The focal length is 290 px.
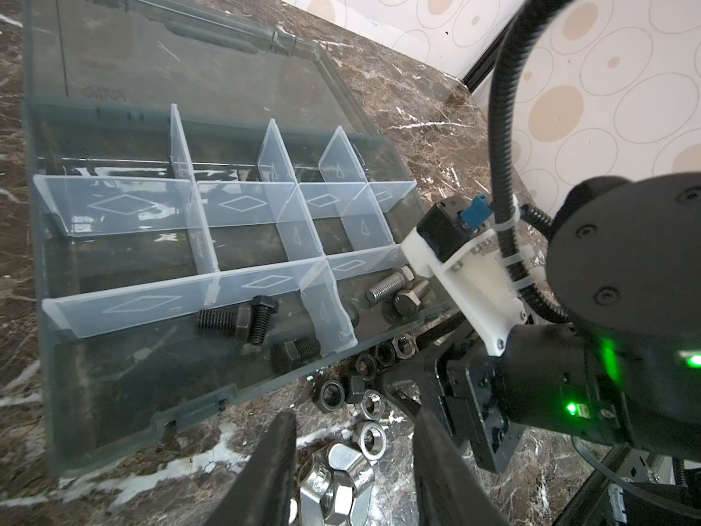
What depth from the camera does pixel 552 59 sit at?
2.035ft

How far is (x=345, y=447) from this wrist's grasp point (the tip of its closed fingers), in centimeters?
13.2

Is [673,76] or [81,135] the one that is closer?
[81,135]

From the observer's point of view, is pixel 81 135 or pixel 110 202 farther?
pixel 81 135

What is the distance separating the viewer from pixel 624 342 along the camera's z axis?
8.8 cm

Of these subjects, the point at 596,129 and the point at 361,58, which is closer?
the point at 361,58

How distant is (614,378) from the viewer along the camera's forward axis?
0.112 m

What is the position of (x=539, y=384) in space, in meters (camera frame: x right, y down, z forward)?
(0.101, 0.061, 0.156)

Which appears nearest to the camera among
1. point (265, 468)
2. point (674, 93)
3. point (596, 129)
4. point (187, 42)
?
point (265, 468)

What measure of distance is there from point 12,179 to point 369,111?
0.383 m

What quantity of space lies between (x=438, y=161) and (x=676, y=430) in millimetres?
424

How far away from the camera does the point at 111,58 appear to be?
267 mm

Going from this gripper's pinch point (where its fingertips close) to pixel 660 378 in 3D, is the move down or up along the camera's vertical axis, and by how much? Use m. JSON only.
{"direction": "up", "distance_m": 0.017}

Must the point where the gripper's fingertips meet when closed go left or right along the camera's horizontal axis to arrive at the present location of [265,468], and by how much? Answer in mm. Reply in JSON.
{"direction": "left", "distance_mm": 21}

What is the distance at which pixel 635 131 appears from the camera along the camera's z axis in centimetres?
52.5

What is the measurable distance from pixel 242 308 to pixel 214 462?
0.088 m

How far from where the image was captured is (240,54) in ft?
1.161

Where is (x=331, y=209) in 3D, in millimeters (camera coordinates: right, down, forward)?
(-19, -49, 292)

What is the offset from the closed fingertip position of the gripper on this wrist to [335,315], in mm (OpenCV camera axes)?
(-11, -16, 116)

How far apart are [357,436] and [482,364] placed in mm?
110

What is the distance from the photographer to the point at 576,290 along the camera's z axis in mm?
97

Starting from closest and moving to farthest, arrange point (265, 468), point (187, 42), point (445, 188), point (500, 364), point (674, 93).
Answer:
point (265, 468), point (500, 364), point (187, 42), point (445, 188), point (674, 93)

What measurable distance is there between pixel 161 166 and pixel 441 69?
0.701 meters

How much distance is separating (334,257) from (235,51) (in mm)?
294

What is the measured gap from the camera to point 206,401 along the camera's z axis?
152 mm

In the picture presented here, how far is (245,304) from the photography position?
0.223m

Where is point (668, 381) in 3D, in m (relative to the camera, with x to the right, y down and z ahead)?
(0.099, 0.034, 0.090)
